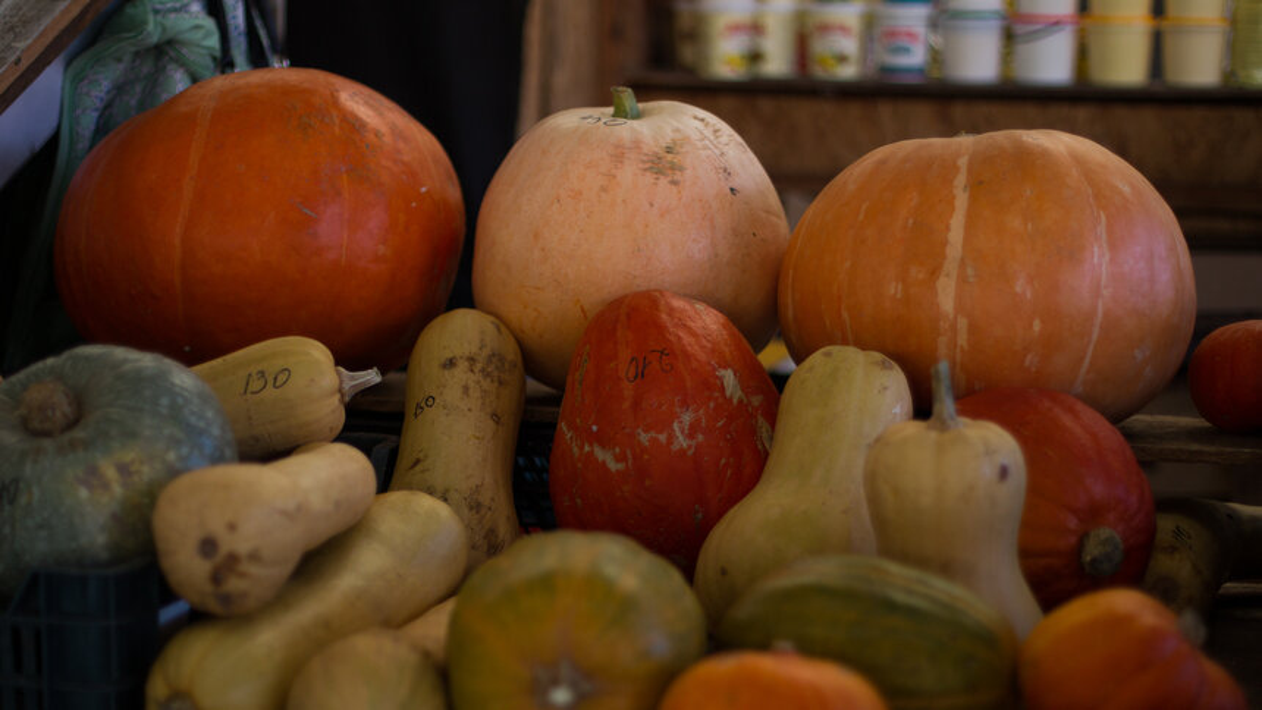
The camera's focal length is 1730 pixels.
the teardrop-shaped red squash at <659, 423>, width
Give it in meters. Leave out the unit.
0.16
Do you know how wide the butternut squash at <807, 474> is? Give it in meters. Leave out the unit.
0.10
What's the biggest dimension of the large orange pumpkin at <997, 269>? Give it in meters. Leave out the unit.
0.32
Give an estimate of the overall length of the pale cream pumpkin at <625, 225>. Give it in meters. Leave out the unit.
0.27
Estimate the physical length of the butternut squash at <807, 474> from the picture. Give it in meters. Leave out the unit.
0.22
Can you estimate how long the red-orange pumpkin at <263, 223> is? Give it in meters. Leave out the unit.
0.35
